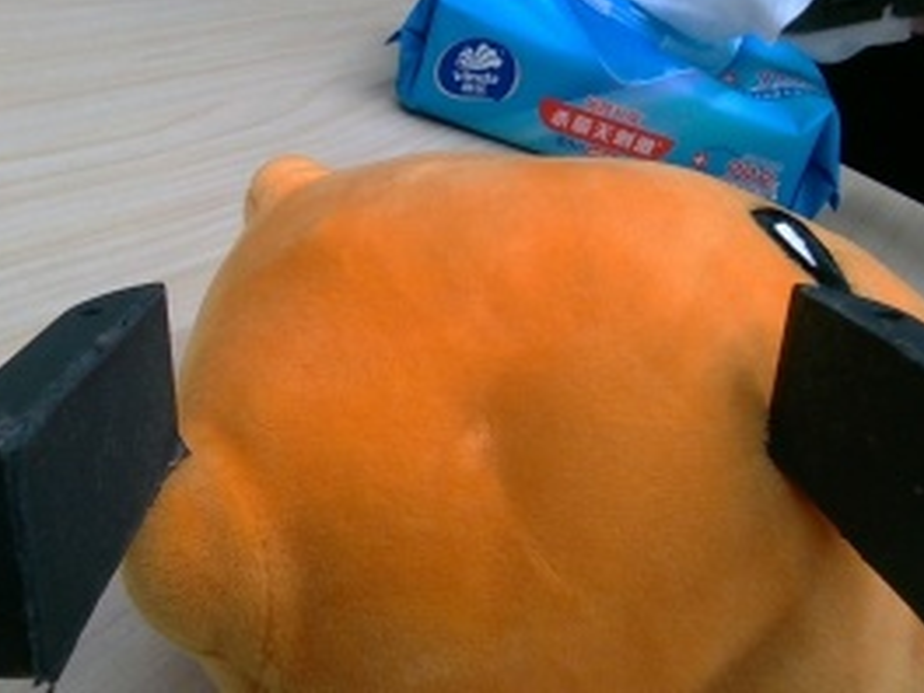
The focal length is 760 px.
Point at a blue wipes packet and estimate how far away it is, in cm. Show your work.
Location: (544, 64)
Endpoints: (413, 10), (836, 107)
Apparent size = sqrt((836 - 413)^2 + (107 - 10)^2) = 434 px
Actual size: about 19.1 cm
Depth = focal length * actual size / apparent size = 760 * 19.1 / 434 = 33.4 cm
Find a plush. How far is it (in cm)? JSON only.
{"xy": [481, 509], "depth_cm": 9.0}
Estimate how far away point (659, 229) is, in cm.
10.0
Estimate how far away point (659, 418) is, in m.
0.091
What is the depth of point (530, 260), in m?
0.098
